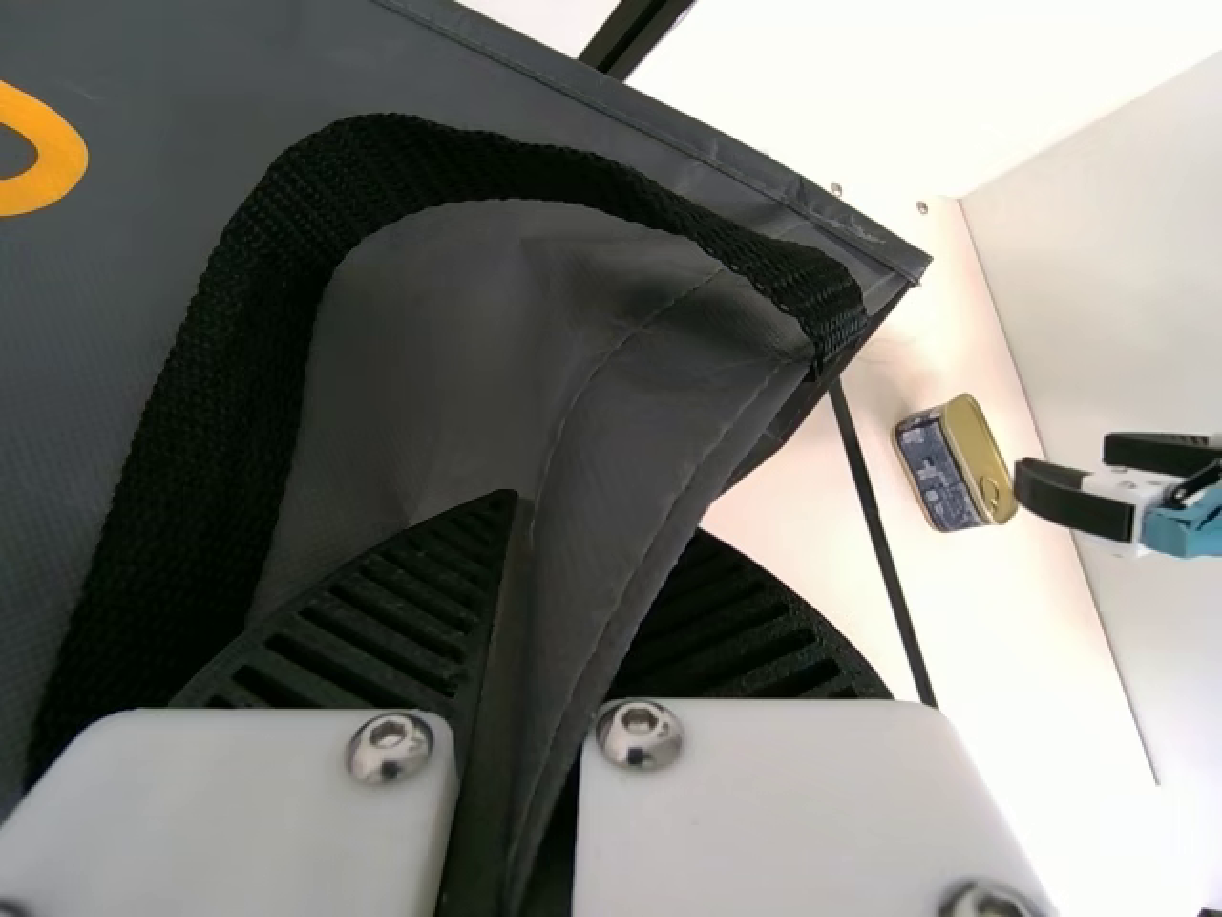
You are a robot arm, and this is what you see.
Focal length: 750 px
Is the smooth gold-lidded tin at (x=948, y=449) too wide for a parallel gripper with a 13 centimetres stroke? Write 1 for yes and 0 for no.
0

Along the camera's depth axis, is the smooth gold-lidded tin at (x=948, y=449) closer or farther than the bag at (x=461, y=297)?
Farther

Horizontally speaking, does the smooth gold-lidded tin at (x=948, y=449) need to move left or right to be in the middle of the image?
Left

Against the smooth gold-lidded tin at (x=948, y=449), is the bag at (x=461, y=297) positioned right or left in this shot?
Left

The bag at (x=461, y=297) is the goal: which vertical direction on screen gets the smooth gold-lidded tin at (x=948, y=449) there?
Up

